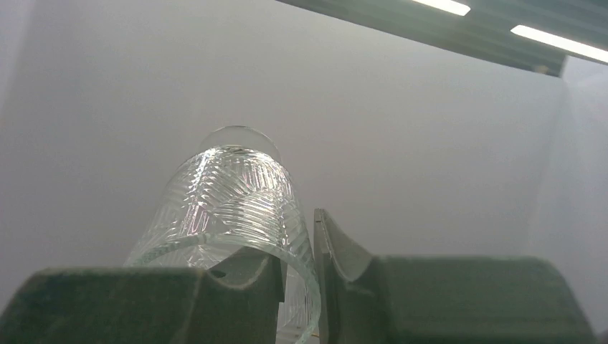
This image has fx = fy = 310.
Input: i need the depth for point (564, 166)
Output: 0.654 metres
Input: What is the distance between the camera and point (215, 72)?
Output: 0.556 metres
Input: How far off is point (568, 102) from whoever took this picture?
Output: 0.643 metres
Input: In this picture, how far from the camera is point (493, 66)?
Output: 0.618 metres
Input: Please report the distance between the lens and point (451, 61).
Output: 0.607 metres
Input: From the camera, how far is point (512, 135)?
Output: 0.634 metres
